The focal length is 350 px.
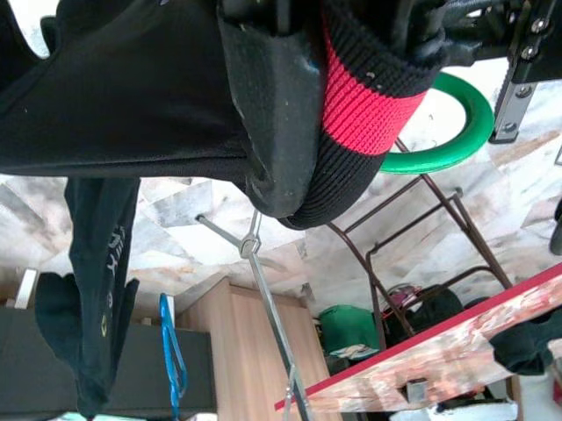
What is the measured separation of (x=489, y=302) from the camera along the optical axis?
74.7 centimetres

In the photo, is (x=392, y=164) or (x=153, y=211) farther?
(x=153, y=211)

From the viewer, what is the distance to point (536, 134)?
1.40 metres

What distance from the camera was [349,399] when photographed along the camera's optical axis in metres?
1.06

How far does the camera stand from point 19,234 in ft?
3.85

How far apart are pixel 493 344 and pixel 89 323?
36.63 inches

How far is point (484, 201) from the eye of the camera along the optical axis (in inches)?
65.80

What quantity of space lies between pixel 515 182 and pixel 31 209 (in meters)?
1.96

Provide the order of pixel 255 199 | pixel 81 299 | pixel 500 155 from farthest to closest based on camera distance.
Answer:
pixel 500 155 > pixel 81 299 > pixel 255 199

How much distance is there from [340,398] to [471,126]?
1096 mm

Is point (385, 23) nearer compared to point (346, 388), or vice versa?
point (385, 23)

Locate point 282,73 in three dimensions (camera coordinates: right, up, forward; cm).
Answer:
(0.0, 2.8, 6.8)

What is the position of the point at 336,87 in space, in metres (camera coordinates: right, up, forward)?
(0.011, 0.025, 0.069)

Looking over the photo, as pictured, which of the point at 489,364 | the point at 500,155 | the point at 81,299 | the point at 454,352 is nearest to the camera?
the point at 81,299

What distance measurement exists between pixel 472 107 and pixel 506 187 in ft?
5.94

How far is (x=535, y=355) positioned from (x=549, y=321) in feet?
0.32

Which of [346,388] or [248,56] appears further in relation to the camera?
[346,388]

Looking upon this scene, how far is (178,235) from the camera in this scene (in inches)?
52.36

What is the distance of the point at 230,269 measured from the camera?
1594mm

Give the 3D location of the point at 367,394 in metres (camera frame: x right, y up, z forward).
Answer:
(0.264, -0.546, 1.065)

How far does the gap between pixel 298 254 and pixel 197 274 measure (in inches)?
18.25

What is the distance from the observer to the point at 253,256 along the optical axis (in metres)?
1.02

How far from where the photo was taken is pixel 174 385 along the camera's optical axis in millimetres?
626
